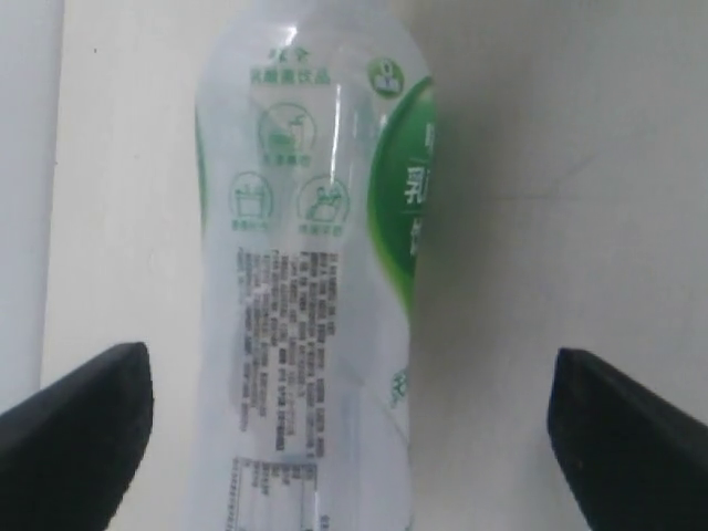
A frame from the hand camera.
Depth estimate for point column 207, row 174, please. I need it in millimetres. approx. 129 mm
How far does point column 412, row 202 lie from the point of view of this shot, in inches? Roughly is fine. approx. 5 in
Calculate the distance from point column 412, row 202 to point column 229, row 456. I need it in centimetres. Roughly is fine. approx. 7 cm
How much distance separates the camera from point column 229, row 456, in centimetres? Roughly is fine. approx. 13 cm
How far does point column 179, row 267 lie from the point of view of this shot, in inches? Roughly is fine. approx. 9 in
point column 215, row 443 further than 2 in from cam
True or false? true
